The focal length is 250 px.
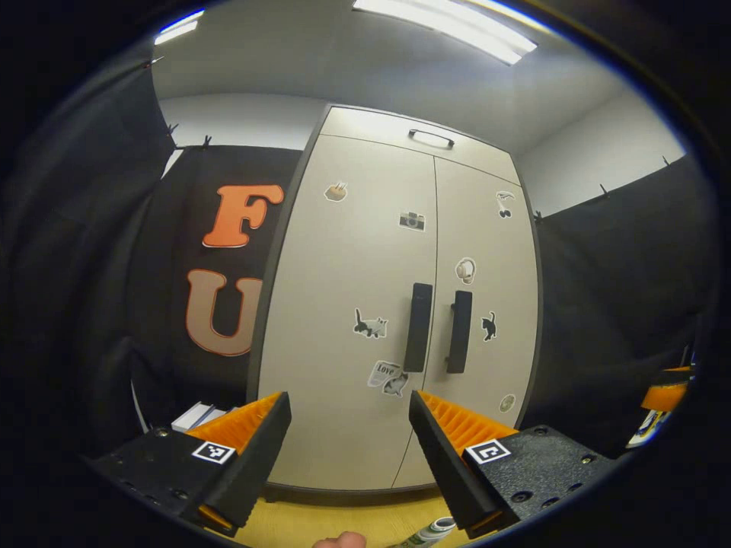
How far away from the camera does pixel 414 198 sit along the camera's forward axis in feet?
1.385

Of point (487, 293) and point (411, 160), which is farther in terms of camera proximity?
point (411, 160)

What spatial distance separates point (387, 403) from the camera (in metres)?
0.322

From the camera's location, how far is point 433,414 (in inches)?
4.32

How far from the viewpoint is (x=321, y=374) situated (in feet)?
1.042

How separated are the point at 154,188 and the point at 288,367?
96.0 centimetres

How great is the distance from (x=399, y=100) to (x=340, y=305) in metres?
1.890

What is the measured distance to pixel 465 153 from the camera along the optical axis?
0.493m

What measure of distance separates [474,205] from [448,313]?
0.255 metres

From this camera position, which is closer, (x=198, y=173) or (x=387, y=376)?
(x=387, y=376)

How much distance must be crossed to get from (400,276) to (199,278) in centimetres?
71.0

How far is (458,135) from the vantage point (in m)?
0.513

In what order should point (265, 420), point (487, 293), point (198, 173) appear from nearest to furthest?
1. point (265, 420)
2. point (487, 293)
3. point (198, 173)

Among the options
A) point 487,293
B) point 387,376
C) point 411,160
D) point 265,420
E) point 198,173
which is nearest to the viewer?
point 265,420

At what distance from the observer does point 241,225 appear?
0.795m

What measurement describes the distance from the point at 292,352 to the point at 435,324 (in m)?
0.220

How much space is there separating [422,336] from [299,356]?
17.8 cm

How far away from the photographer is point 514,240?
43.0cm

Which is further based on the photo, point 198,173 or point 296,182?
point 198,173

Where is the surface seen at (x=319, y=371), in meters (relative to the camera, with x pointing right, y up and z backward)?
(-0.064, -0.158, -0.318)

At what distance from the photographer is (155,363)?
555mm

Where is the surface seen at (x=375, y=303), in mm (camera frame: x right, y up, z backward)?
(15, -49, -358)

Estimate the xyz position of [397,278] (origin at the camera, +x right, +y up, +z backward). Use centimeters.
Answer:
(5.0, -0.9, -37.3)
